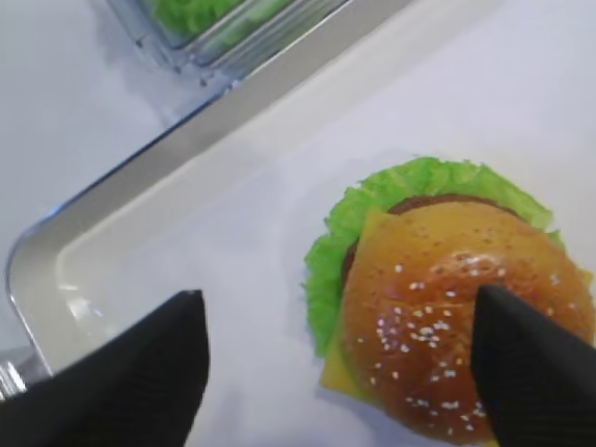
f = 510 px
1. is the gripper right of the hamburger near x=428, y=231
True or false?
False
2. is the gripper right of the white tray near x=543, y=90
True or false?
False
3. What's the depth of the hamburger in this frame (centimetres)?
18.2 centimetres or so.
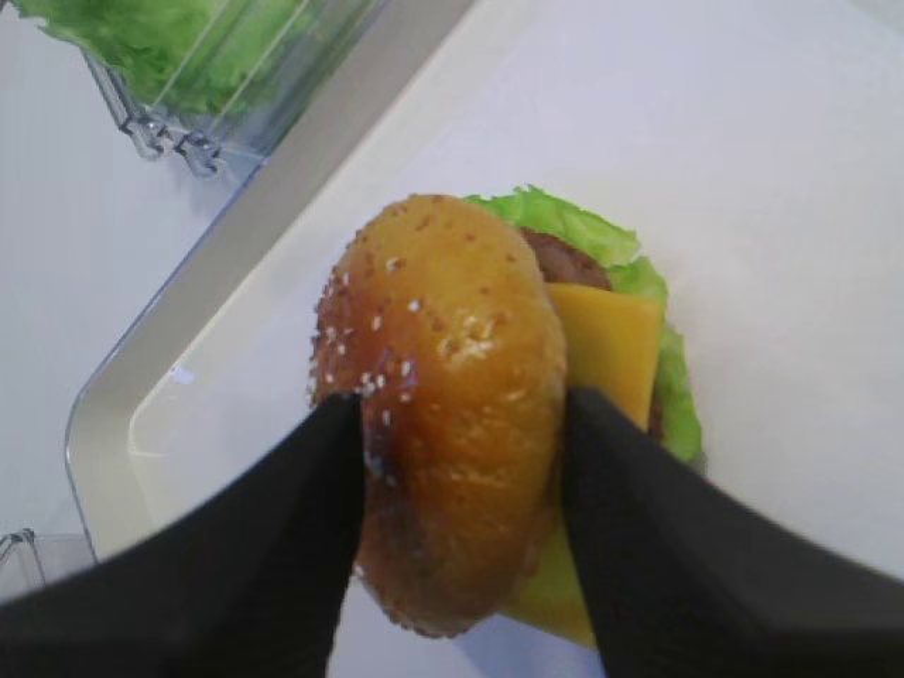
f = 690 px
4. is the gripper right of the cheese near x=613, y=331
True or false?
False
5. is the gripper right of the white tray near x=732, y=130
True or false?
False
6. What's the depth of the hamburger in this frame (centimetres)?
11.2 centimetres or so.
